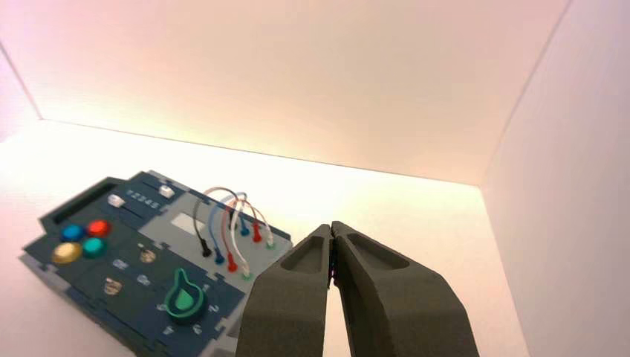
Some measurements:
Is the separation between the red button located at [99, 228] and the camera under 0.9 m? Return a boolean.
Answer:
True
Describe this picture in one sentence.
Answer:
A dark panel with coloured buttons, a green knob and several plugged-in cables sits on a pale surface in front of a pair of dark gripper fingers.
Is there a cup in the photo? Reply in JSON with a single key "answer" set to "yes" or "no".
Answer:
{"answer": "no"}
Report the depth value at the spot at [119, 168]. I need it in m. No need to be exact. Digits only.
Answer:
0.70
